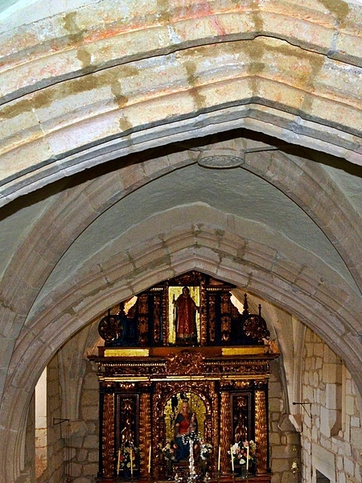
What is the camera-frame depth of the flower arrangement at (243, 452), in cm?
952.3
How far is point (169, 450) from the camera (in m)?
9.539
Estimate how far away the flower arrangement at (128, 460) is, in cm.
946.1
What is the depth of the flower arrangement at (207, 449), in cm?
960.2
